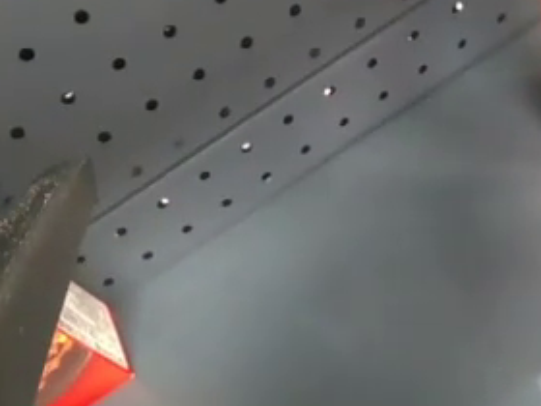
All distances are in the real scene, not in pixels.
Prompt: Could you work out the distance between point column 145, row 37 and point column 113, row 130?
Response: ~4.5 centimetres

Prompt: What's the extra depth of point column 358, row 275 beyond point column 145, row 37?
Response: ~4.3 centimetres

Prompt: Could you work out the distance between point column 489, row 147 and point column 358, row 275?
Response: ~9.2 centimetres

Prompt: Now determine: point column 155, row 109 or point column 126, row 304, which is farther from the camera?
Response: point column 126, row 304

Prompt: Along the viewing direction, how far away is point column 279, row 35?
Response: ~27.9 centimetres

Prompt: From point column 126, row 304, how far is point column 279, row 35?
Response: ~16.2 centimetres

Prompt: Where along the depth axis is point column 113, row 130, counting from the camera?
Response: ~27.6 centimetres

